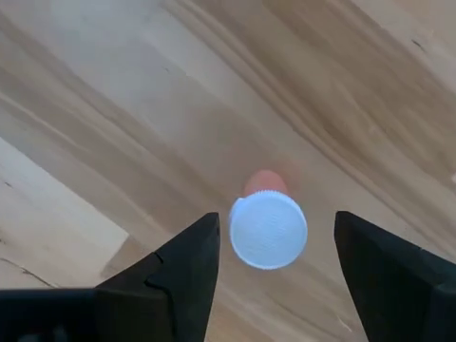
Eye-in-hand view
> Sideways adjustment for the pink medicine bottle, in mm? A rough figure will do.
left: 6 millimetres
